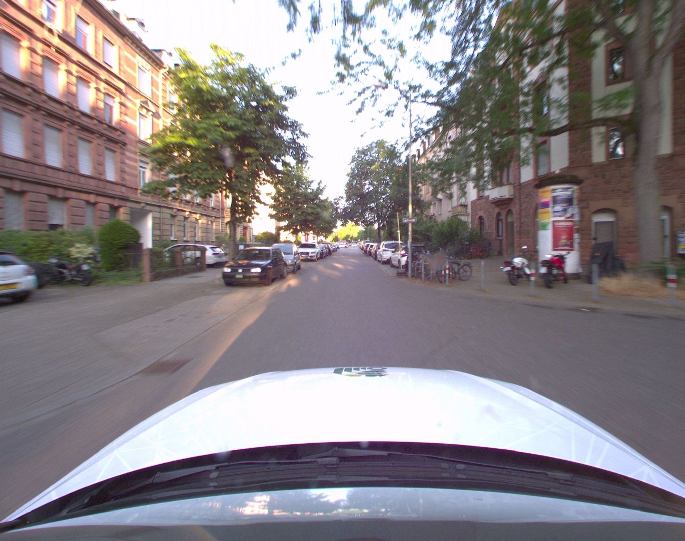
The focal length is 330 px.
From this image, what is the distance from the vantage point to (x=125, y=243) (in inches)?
556

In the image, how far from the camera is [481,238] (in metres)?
26.6

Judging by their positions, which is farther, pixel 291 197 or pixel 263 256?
pixel 291 197

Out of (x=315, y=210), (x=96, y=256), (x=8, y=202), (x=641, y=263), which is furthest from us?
(x=315, y=210)

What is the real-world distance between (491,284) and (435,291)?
102 inches

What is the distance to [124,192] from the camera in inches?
869

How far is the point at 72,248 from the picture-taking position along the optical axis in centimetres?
1389

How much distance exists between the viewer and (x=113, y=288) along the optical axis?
12073mm

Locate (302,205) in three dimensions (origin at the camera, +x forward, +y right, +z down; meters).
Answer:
(30.65, -3.70, -6.18)

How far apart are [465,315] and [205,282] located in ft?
33.7

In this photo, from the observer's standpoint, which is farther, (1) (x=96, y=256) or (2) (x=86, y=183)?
(2) (x=86, y=183)

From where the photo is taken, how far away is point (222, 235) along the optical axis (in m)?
38.3

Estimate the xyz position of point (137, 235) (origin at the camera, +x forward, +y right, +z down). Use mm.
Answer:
(14201, -8718, -1539)

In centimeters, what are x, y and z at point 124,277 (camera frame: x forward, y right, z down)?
(1365, -882, 24)

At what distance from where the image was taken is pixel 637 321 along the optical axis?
6257 mm

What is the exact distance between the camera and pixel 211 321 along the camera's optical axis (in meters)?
7.24

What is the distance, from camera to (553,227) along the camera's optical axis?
1238 centimetres

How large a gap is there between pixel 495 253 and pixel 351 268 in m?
12.9

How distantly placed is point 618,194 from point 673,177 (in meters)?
2.08

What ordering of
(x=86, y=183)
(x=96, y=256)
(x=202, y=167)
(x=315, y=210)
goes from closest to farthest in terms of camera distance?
(x=202, y=167), (x=96, y=256), (x=86, y=183), (x=315, y=210)

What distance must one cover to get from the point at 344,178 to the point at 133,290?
36.0 m

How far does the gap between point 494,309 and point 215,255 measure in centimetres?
1737

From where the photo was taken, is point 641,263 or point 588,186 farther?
point 588,186
